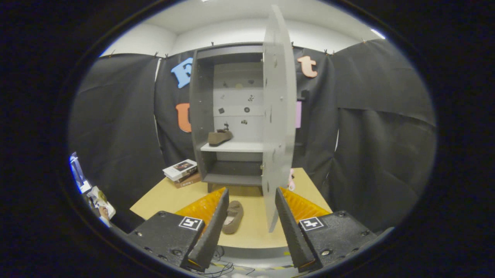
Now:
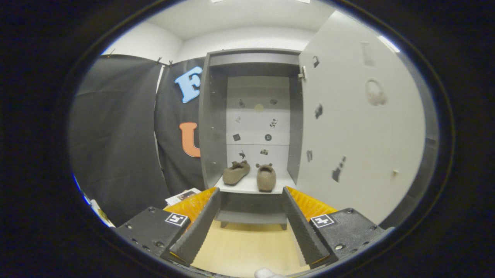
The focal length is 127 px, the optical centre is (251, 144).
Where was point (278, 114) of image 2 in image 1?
[254, 91]
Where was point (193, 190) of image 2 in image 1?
[187, 161]
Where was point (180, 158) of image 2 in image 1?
[176, 134]
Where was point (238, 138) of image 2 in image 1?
[222, 111]
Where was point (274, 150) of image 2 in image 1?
[252, 120]
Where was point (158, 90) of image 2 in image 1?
[156, 79]
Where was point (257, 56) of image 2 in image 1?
[232, 48]
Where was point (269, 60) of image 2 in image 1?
[241, 50]
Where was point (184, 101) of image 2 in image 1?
[179, 86]
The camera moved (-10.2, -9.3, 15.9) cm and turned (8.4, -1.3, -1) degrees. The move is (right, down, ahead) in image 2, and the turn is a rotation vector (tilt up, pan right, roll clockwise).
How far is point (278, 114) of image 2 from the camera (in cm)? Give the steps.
Same point in image 1: (254, 91)
Lens distortion: too large to triangulate
Depth by eye ≈ 67.2 cm
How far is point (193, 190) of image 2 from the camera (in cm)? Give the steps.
Same point in image 1: (187, 161)
Lens distortion: too large to triangulate
Depth by eye ≈ 73.5 cm
